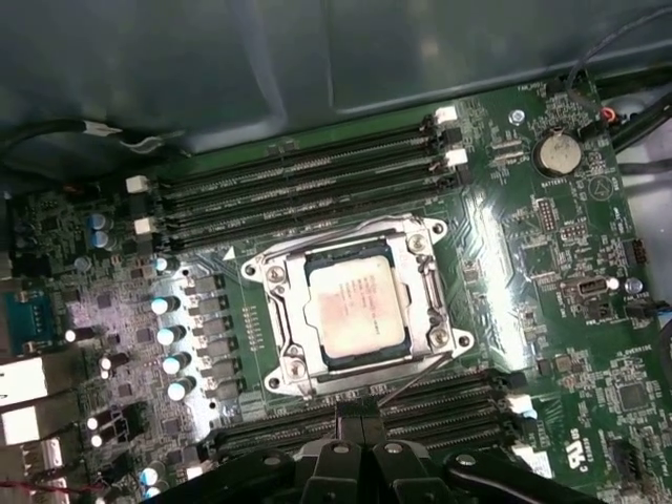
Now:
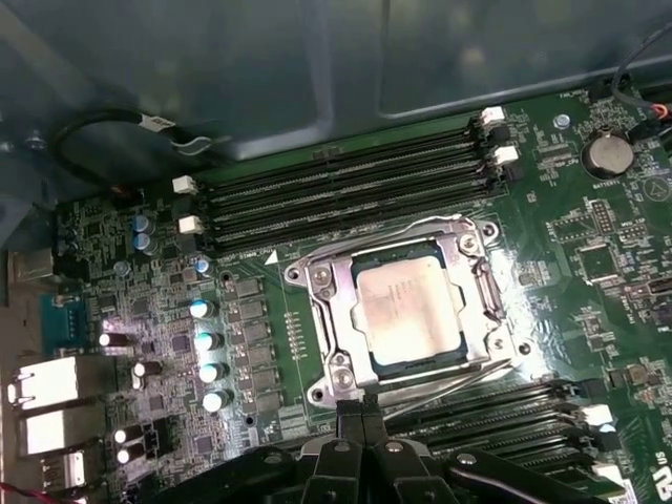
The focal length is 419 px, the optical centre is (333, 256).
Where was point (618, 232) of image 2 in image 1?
[560, 231]
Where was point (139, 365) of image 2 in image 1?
[105, 360]
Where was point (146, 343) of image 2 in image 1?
[112, 336]
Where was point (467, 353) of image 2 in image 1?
[411, 346]
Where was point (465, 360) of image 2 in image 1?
[409, 353]
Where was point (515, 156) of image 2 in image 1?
[464, 160]
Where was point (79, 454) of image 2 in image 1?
[55, 440]
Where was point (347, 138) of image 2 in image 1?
[302, 131]
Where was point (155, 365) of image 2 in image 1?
[122, 357]
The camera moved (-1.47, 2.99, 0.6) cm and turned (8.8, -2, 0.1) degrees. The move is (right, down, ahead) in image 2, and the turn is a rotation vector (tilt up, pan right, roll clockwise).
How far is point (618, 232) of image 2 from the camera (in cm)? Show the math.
Match in image 1: (560, 231)
Lens distortion: small
With the camera's turn undone = (560, 231) rotated by (-8.8, 2, -0.1) degrees = (580, 295)
Shift in y = 295 - 232 = 63 px
Pixels from centre = 295 - 256 = 39 px
Depth = (focal length * move down - pixels from centre * move ahead) / shift = (419 * 2.99 - 39 * 0.6) / 63 = (1252.81 - 23.4) / 63 = 1229.41 / 63 = 19.5 cm
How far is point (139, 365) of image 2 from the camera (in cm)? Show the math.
Match in image 1: (105, 360)
Lens distortion: small
With the camera's turn undone = (105, 360) rotated by (-8.8, 2, -0.1) degrees = (113, 429)
Shift in y = 429 - 365 = 64 px
Pixels from centre = 429 - 256 = 173 px
Depth = (focal length * move down - pixels from centre * move ahead) / shift = (419 * 2.99 - 173 * 0.6) / 64 = (1252.81 - 103.8) / 64 = 1149.01 / 64 = 18.0 cm
